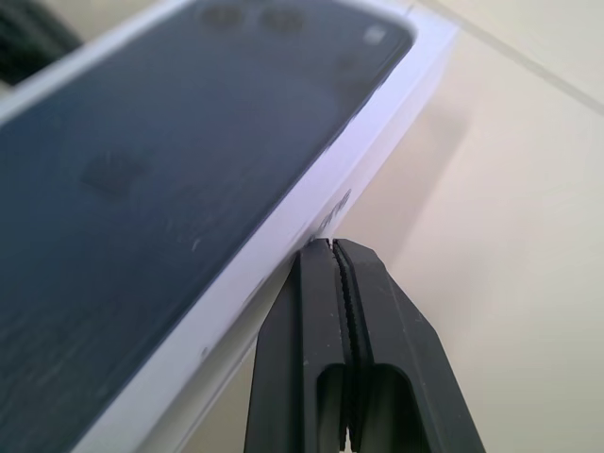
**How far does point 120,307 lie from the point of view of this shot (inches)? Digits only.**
3.0

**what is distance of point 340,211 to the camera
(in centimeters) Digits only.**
10.5

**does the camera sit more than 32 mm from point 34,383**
yes

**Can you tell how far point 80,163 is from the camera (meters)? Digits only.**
0.091

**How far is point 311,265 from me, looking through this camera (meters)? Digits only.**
0.076

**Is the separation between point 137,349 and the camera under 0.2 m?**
yes

